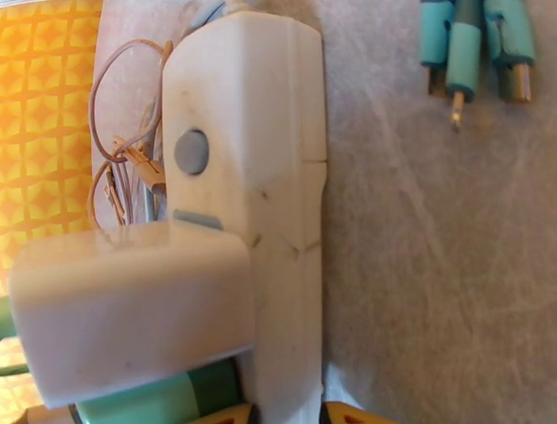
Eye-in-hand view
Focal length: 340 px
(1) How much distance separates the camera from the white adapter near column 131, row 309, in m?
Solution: Depth: 0.057 meters.
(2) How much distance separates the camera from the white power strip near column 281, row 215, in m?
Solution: Depth: 0.080 meters.
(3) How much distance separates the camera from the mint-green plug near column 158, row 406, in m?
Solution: Depth: 0.069 meters.
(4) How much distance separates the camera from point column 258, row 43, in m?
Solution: Depth: 0.072 meters.
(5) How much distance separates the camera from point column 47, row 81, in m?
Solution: Depth: 0.430 meters.
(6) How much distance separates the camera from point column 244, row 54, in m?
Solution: Depth: 0.071 meters.
